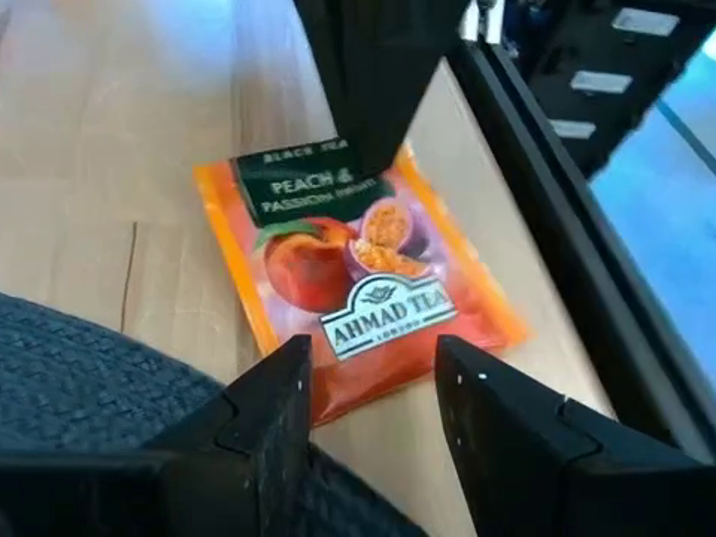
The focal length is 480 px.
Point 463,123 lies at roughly 19 centimetres from the camera.
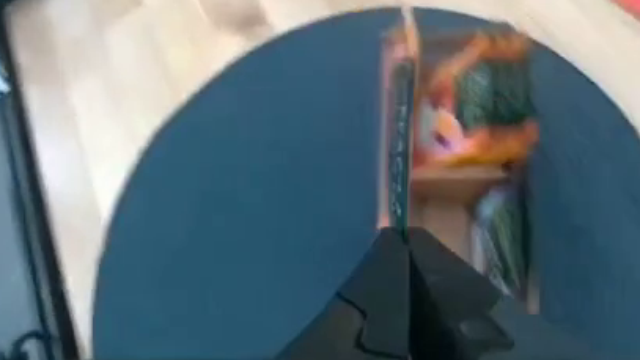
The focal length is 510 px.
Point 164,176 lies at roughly 40 centimetres from the camera.
